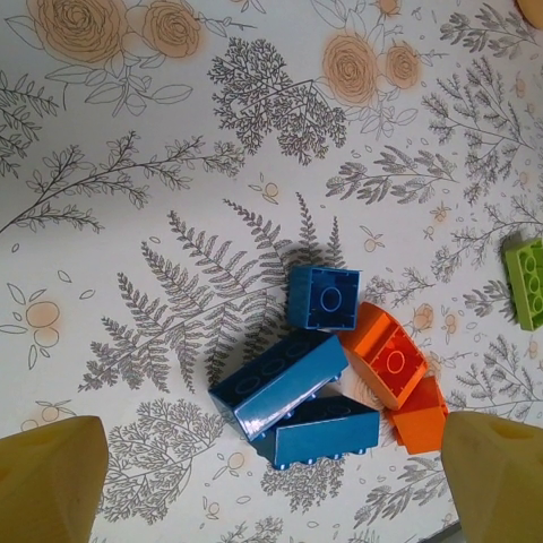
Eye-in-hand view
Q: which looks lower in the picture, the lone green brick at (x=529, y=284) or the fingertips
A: the fingertips
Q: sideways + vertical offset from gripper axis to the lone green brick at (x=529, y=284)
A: 7.5 inches right / 3.0 inches down
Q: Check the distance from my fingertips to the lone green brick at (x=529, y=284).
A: 11.8 inches
